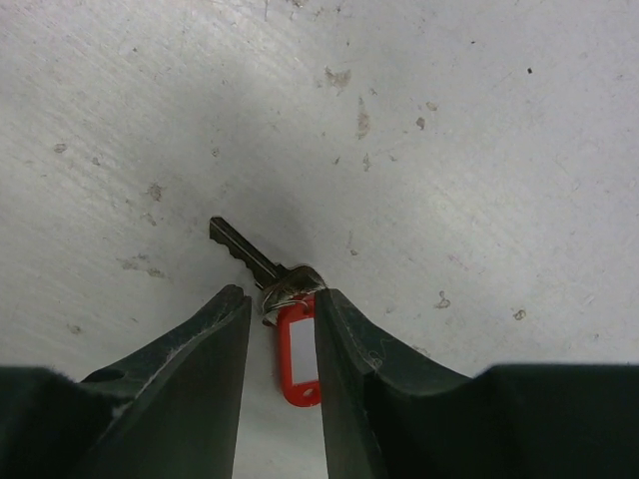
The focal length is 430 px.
### For this image, determine the depth of the silver key at 244,252. Measure in cm. Just the number.
14.9

### Find the distance between pixel 473,154 and the camera. Measure in cm. Just the number.
15.8

### Looking at this photo, what's the depth of pixel 47,302, in cm? Just the number.
13.9

### Am I right that pixel 133,268 is closer to the camera than pixel 501,348, or not?
Yes

### What's the z-distance of pixel 115,25 from the camera, in cm? Just the number.
11.8

### depth of pixel 468,199
Measure in cm. Just the number.
16.3

### Determine the distance from the silver key at 244,252 to pixel 115,25. Measure in cm. Just the number.
7.9

### Say the depth of pixel 283,173. Measure in cm. Just the number.
14.4

